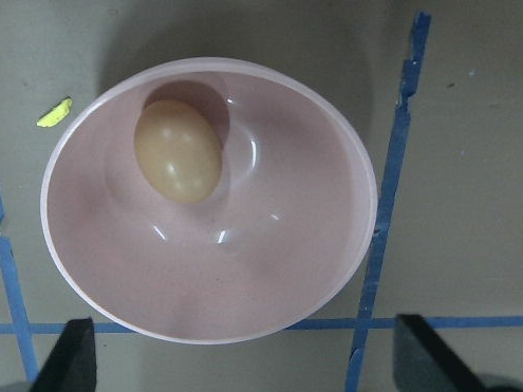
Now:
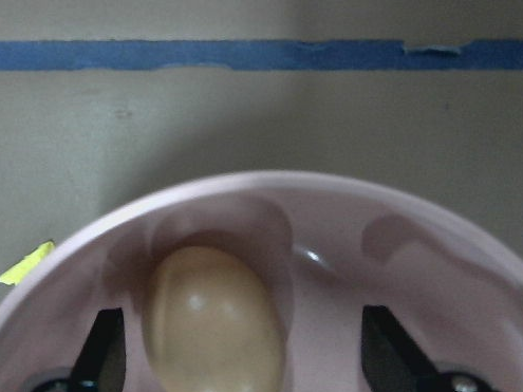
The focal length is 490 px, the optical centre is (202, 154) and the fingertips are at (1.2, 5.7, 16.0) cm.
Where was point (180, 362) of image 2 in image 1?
[158, 166]
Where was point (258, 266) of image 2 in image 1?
[204, 110]
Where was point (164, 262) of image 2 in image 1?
[146, 110]
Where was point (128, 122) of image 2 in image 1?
[116, 17]
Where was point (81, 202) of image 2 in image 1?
[88, 72]
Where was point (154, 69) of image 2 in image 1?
out of view
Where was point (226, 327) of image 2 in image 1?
[184, 145]
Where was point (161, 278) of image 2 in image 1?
[144, 120]
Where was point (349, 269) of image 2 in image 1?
[261, 110]
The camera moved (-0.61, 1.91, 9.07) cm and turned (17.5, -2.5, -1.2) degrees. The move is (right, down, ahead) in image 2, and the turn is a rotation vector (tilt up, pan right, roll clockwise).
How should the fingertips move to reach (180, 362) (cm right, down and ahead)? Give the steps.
In image 1: (158, 166)
Lens distortion: small
Corrected for the turn = (158, 166) rotated by (-17.5, 2.5, 1.2) degrees = (176, 321)
Disparity in y = 321 - 362 = -41 px
Pixels from centre = 321 - 154 = 167 px
Depth = (focal length * move down - pixels from centre * move ahead) / disparity = (490 * 1.91 - 167 * 9.07) / (-41) = (935.9 - 1514.69) / (-41) = -578.79 / (-41) = 14.1 cm
Right of the camera = (x - centre x) * depth / focal length = (180 - 202) * 14.1 / 490 = -0.6 cm
Down from the camera = (y - centre y) * depth / focal length = (362 - 154) * 14.1 / 490 = 6.0 cm
Offset = (right, down, depth) - fingertips = (-0.6, 6.0, 14.1) - (1.2, 5.7, 16.0) = (-1.8, 0.3, -1.9) cm
If I closed now, would that point be between the fingertips? yes
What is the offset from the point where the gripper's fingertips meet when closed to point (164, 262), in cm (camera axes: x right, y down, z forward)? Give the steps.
In image 1: (146, 110)
Lens distortion: small
Corrected for the turn = (146, 110) rotated by (-17.5, 2.5, 1.2) degrees = (166, 260)
Disparity in x = 166 - 164 = 2 px, too small to triangulate
Estimated depth: about 16.0 cm
Right of the camera = (x - centre x) * depth / focal length = (164 - 202) * 16.0 / 490 = -1.2 cm
Down from the camera = (y - centre y) * depth / focal length = (262 - 154) * 16.0 / 490 = 3.5 cm
Offset = (right, down, depth) - fingertips = (-1.2, 3.5, 16.0) - (1.2, 5.7, 16.0) = (-2.4, -2.2, 0.0) cm
If I closed now, would that point be between the fingertips? no
